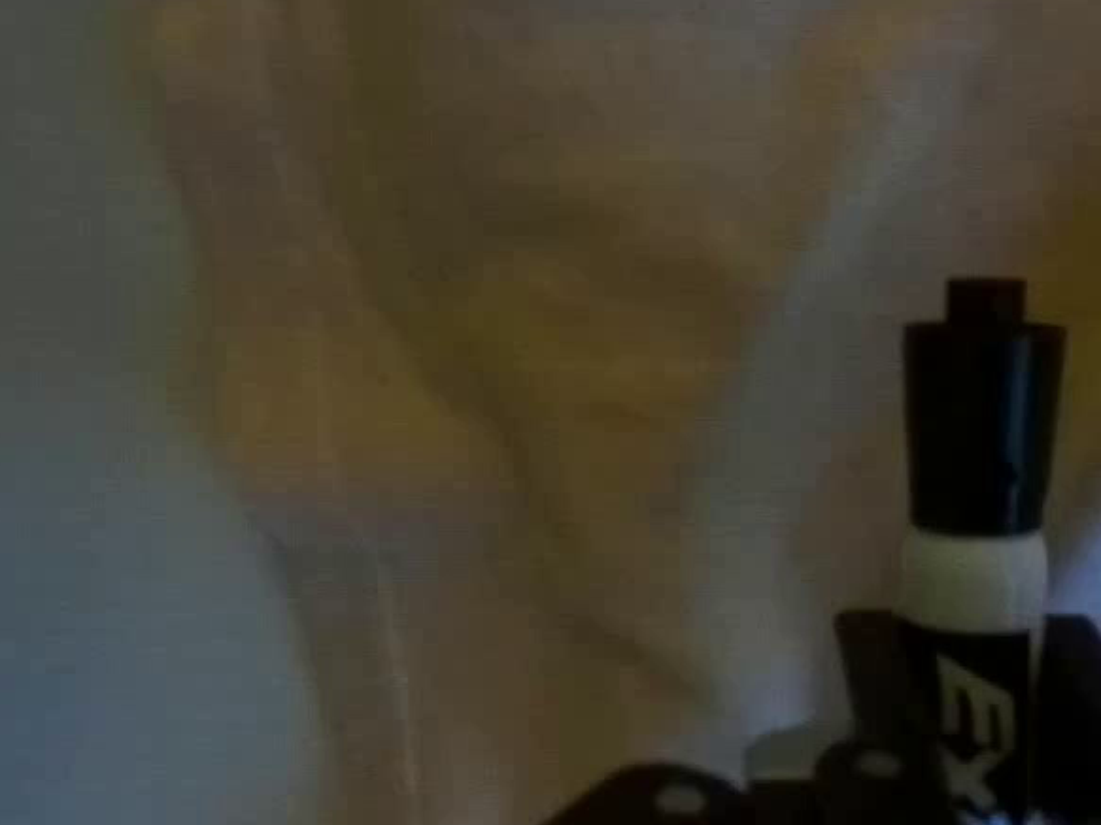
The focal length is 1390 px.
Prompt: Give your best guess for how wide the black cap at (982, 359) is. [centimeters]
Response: 1.6

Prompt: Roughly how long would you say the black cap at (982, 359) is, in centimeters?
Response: 2.8

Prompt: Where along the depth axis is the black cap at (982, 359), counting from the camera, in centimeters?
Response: 14.4

